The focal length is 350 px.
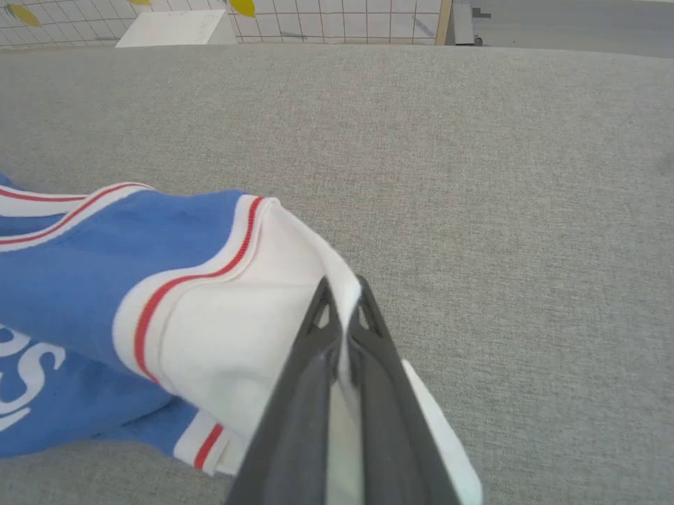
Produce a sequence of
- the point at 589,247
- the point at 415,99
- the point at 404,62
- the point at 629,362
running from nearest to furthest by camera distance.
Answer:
the point at 629,362, the point at 589,247, the point at 415,99, the point at 404,62

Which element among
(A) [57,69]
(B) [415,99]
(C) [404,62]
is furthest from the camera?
(A) [57,69]

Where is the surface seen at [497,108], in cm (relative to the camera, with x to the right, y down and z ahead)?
(11.2, -10.0, 24.0)

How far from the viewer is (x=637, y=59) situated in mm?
266

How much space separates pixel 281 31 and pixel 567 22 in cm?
69.1

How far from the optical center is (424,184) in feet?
0.682

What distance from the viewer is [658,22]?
2.604 feet

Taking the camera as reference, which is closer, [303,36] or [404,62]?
[404,62]

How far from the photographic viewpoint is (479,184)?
0.676 feet

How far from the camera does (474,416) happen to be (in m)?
0.149

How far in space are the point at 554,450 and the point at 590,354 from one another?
0.046m

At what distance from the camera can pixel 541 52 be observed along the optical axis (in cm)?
28.4

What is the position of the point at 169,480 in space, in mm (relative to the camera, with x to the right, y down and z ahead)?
(-74, 101, 149)

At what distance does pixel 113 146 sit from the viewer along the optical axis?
245 millimetres

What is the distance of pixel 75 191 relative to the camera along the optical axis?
0.226 metres

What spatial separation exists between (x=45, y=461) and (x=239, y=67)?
0.294 meters

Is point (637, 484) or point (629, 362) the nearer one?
point (637, 484)

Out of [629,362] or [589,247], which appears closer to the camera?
[629,362]

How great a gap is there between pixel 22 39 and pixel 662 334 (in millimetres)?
1397

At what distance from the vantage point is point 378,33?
2.442 ft

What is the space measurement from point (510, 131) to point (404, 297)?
5.49 inches

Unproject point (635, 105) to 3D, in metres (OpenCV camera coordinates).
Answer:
(0.207, -0.102, 0.236)

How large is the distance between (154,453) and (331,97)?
0.245 m
